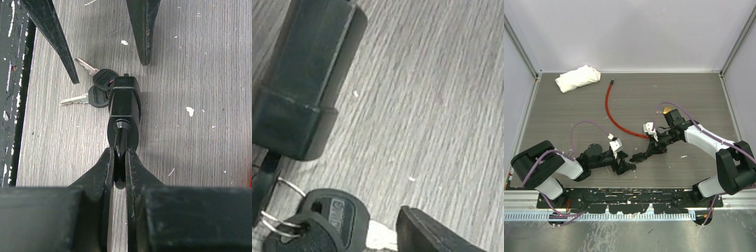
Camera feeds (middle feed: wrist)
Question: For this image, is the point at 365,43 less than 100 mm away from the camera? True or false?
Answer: false

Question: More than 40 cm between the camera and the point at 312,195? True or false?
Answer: false

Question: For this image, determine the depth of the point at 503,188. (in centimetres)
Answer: 22.5 cm

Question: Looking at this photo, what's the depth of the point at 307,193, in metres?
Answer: 0.184 m

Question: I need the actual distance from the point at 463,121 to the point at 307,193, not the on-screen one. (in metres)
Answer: 0.087 m

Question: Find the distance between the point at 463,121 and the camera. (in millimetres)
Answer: 232 mm

